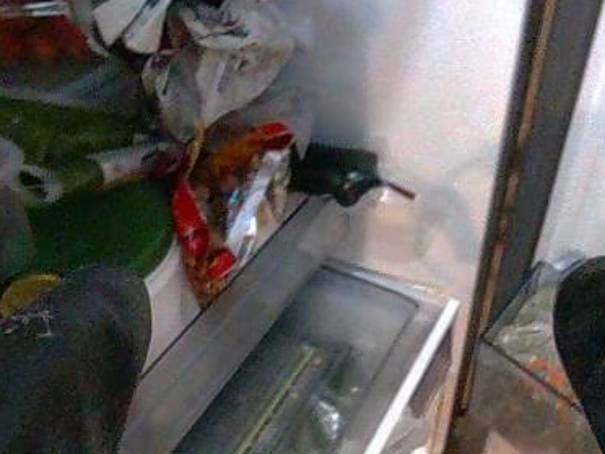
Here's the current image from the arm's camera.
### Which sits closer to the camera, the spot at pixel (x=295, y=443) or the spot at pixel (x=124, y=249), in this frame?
the spot at pixel (x=124, y=249)

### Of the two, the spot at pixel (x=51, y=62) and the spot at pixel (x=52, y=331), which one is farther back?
the spot at pixel (x=51, y=62)

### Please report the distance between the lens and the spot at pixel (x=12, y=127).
about 38.3cm

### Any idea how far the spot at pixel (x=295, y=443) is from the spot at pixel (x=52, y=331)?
about 48.4cm

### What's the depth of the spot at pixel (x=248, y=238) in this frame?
about 46.0cm

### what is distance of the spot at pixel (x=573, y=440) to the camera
about 40.3cm

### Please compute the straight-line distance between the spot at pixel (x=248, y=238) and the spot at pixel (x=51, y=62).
about 18.0cm

